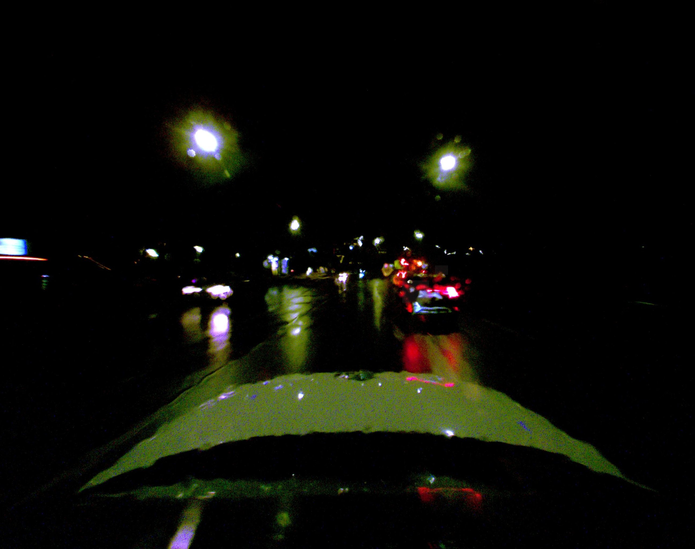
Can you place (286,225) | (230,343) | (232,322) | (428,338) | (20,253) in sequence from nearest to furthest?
(230,343), (428,338), (232,322), (20,253), (286,225)

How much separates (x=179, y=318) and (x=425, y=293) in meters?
8.33

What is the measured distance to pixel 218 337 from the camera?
254 inches

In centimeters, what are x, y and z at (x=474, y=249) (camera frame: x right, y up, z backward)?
(950, 176, -2027)

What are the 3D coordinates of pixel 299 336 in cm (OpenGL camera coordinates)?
(-134, -160, -660)

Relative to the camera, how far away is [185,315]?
32.0ft

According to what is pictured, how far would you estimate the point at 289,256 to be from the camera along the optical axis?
4666cm

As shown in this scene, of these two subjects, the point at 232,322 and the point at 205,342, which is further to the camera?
the point at 232,322

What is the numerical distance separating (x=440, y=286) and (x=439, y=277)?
291 mm

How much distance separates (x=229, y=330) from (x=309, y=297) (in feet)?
31.3

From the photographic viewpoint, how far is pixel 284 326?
7.53 metres

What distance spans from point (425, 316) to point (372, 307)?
4650mm

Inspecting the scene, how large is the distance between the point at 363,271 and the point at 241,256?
3137 centimetres

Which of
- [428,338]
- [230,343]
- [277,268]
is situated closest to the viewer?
[230,343]

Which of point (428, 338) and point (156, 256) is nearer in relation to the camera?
point (428, 338)

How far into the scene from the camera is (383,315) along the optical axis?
32.3 ft

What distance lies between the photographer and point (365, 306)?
12.2 meters

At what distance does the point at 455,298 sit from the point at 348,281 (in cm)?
4925

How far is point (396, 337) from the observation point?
21.2 feet

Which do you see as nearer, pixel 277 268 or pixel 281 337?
pixel 281 337

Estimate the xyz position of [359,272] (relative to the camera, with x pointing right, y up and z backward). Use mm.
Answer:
(1628, 25, -56036)

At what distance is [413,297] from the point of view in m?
7.57

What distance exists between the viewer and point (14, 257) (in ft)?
52.1
